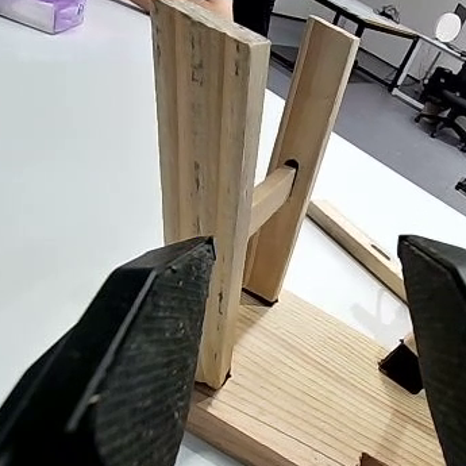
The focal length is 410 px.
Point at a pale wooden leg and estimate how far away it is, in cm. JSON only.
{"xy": [328, 50], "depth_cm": 26.2}
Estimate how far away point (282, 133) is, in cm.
28.5
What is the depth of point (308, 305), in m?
0.361
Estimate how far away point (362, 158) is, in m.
0.750
